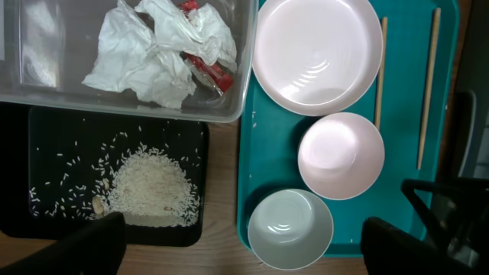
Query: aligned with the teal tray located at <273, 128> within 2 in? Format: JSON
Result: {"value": false}
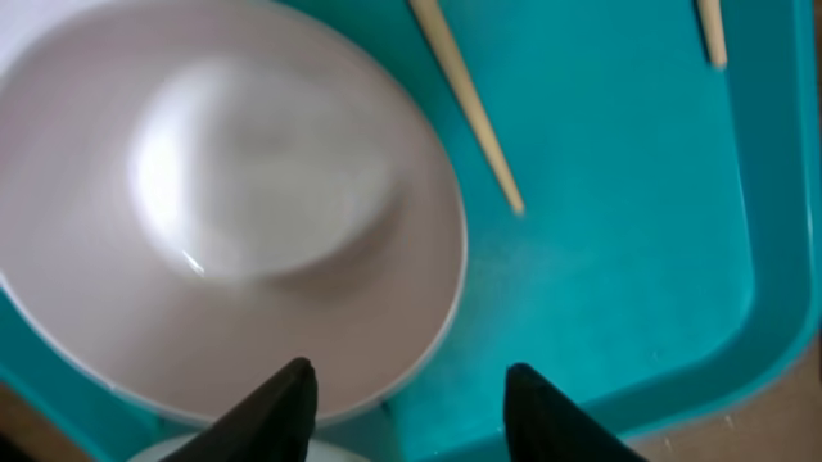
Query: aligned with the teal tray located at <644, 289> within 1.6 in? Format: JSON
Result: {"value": false}
